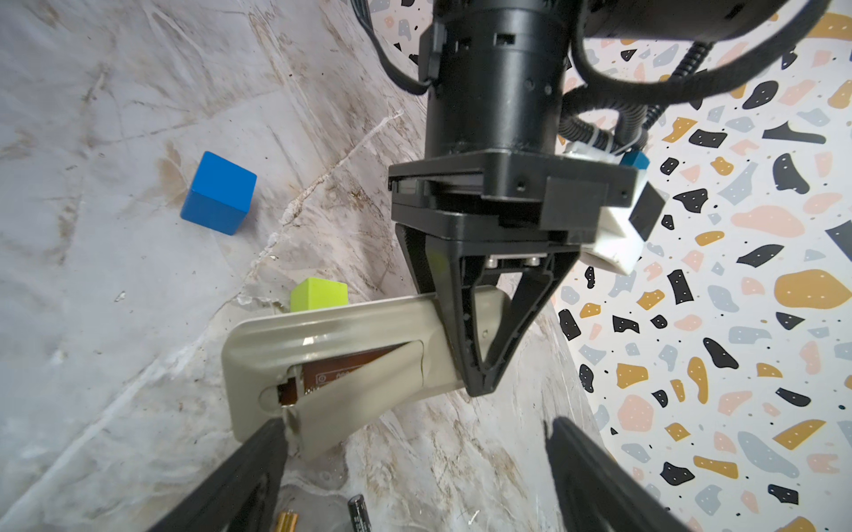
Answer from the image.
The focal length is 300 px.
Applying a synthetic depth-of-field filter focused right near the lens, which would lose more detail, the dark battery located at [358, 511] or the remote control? The dark battery.
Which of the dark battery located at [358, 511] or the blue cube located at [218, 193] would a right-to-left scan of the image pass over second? The blue cube.
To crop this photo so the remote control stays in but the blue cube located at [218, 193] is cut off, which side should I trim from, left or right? Left.
